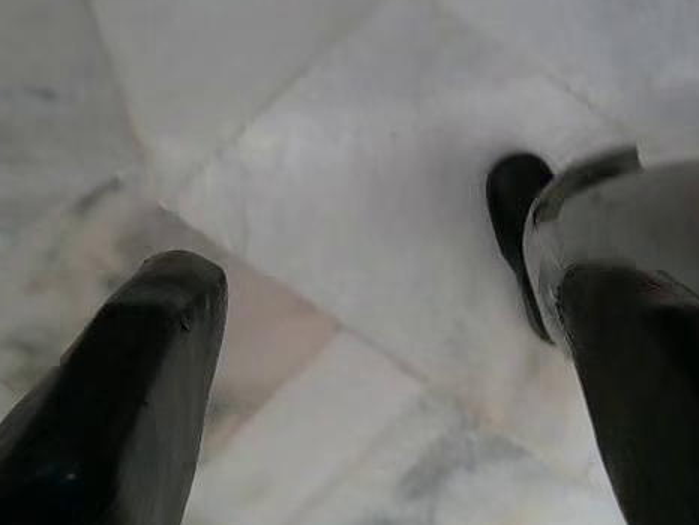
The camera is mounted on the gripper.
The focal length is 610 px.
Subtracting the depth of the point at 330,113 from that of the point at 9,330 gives 0.11 meters.
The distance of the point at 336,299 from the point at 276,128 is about 0.19 meters.
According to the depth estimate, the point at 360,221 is 0.62 meters from the camera.
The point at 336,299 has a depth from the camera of 0.65 meters.
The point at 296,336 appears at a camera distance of 0.66 meters.
